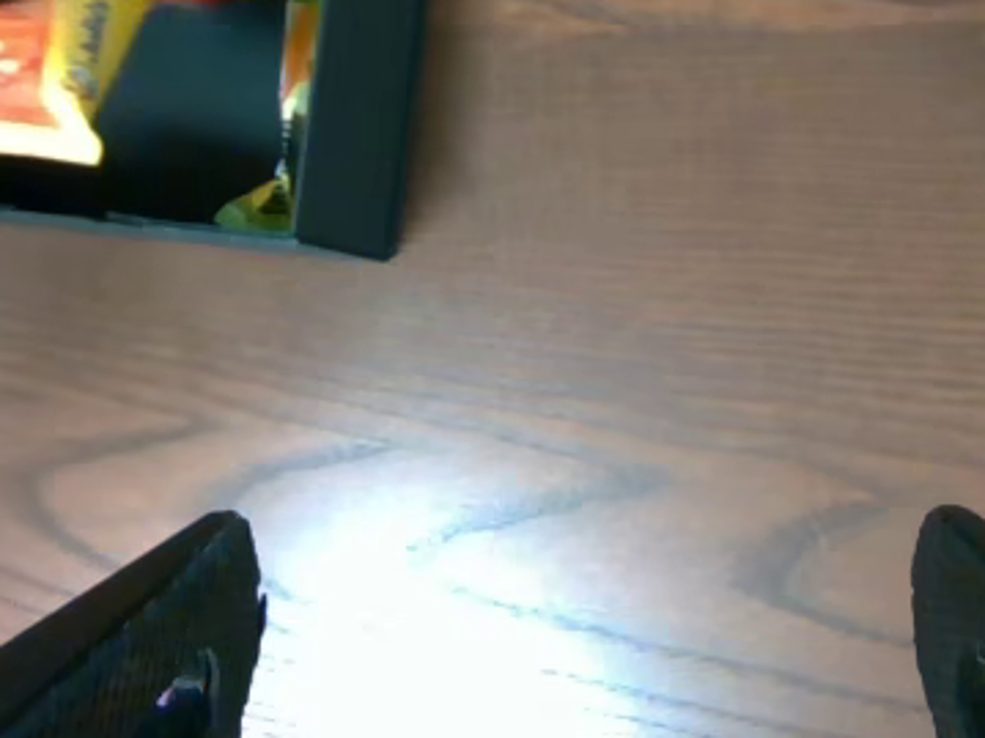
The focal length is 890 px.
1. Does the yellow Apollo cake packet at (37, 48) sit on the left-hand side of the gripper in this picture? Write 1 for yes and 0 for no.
1
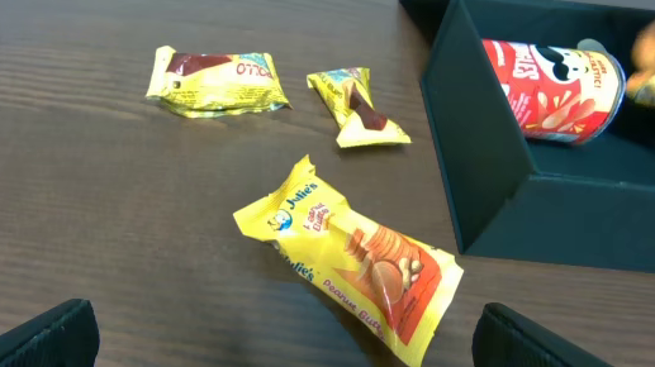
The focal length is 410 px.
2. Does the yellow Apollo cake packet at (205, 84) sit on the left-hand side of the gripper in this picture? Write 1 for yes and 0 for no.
1
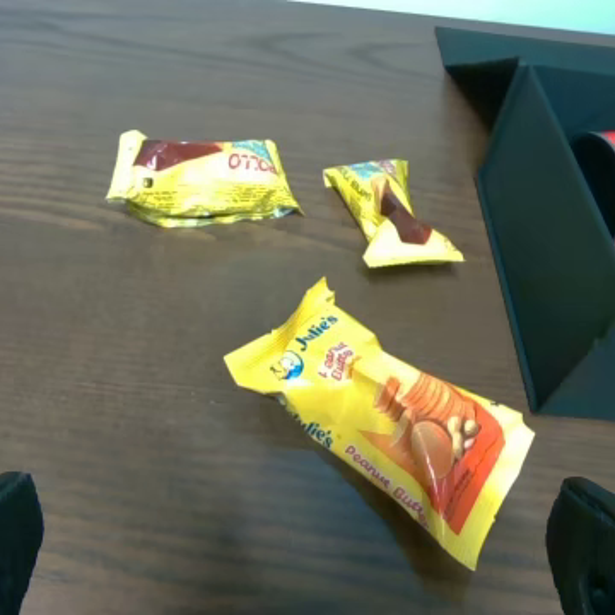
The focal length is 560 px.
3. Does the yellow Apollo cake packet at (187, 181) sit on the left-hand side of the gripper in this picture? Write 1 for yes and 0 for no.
1
